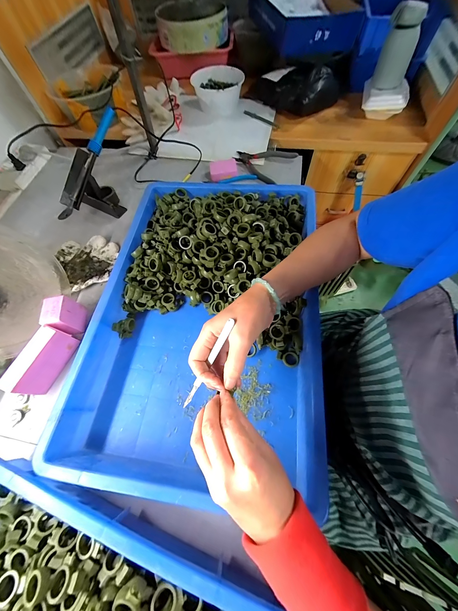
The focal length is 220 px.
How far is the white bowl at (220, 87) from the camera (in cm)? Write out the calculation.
Opposite edges: (190, 80), (244, 80)
Physical span: about 18.4 cm
Apparent span = 244 - 190 = 54 px
Depth = focal length * physical span / apparent span = 220 * 18.4 / 54 = 75.0 cm
